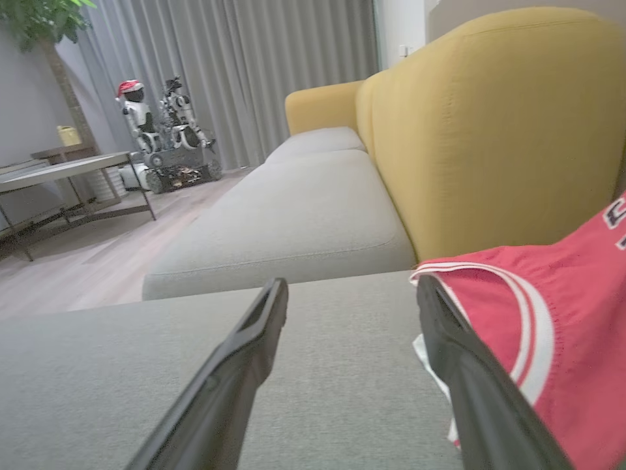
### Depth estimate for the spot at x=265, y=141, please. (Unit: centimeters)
380.3 cm.

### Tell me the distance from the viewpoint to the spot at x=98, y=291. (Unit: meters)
1.451 m.

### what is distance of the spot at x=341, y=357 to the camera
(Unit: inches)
11.0 in.

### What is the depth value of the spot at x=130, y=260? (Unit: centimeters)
172.9 cm.

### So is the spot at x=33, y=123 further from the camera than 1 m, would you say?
Yes.

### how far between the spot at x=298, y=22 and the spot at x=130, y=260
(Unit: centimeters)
287.8 cm.

